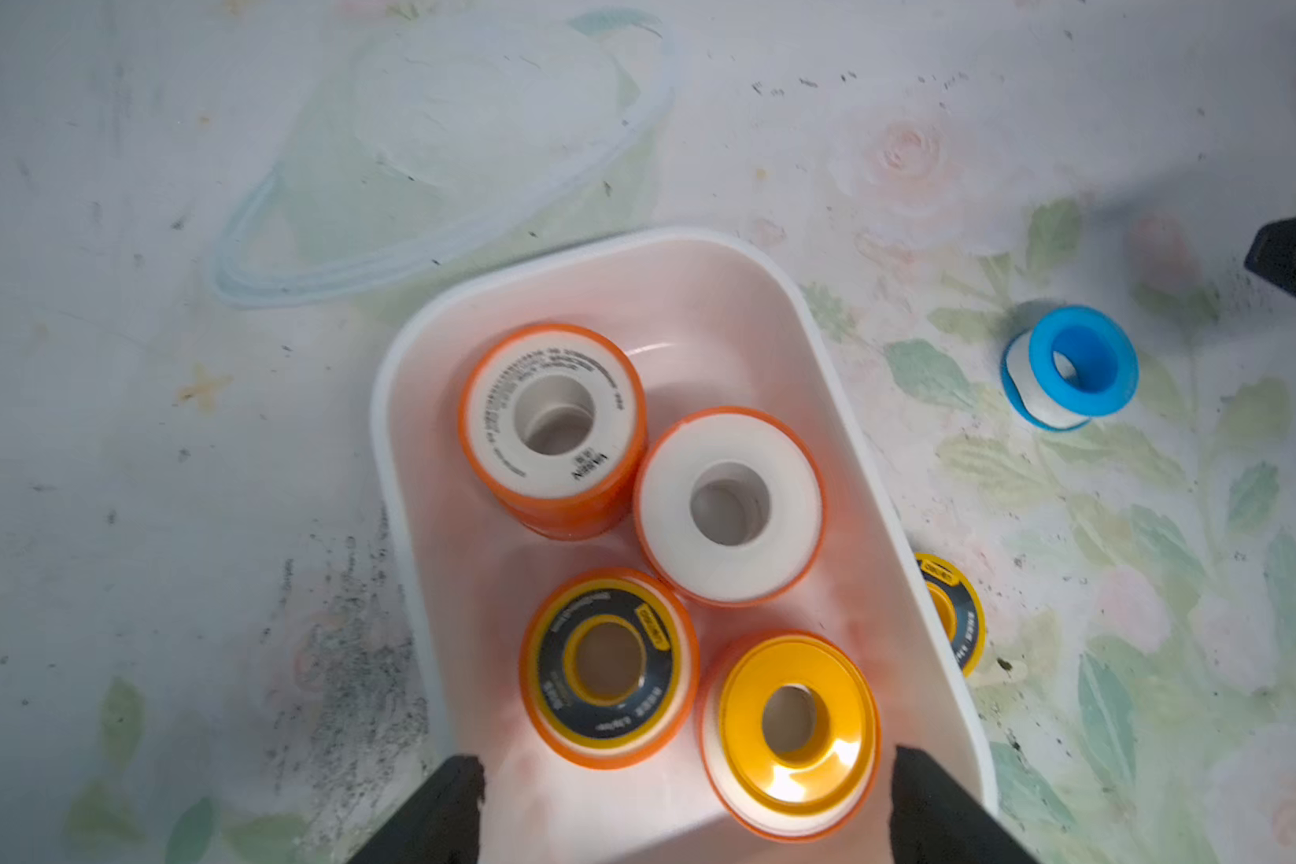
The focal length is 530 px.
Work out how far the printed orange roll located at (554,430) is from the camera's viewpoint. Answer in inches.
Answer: 8.7 inches
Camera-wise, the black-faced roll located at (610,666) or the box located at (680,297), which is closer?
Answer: The black-faced roll
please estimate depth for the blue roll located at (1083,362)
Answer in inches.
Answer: 10.7 inches
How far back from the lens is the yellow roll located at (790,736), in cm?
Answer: 20.6 centimetres
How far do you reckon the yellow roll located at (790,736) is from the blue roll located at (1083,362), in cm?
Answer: 22.9 centimetres
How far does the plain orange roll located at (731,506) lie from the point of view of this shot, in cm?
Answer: 22.6 centimetres
